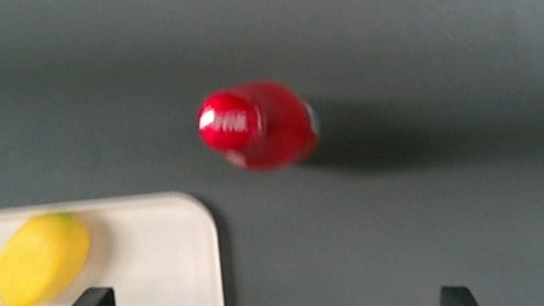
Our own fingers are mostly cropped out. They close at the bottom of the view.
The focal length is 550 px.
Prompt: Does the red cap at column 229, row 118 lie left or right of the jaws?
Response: Left, judging by the image.

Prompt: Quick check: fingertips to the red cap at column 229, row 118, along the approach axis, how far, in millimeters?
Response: About 97 mm along the axis.

